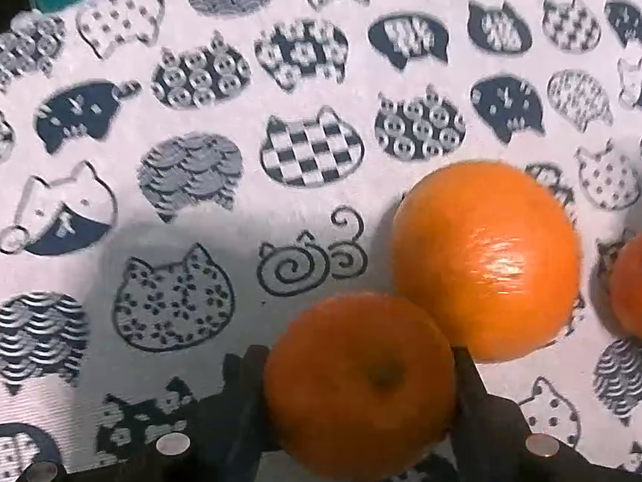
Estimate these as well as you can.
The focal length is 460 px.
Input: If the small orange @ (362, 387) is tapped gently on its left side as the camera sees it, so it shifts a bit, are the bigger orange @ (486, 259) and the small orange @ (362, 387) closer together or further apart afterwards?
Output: closer together
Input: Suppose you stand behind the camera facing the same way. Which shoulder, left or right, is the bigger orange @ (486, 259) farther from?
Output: left
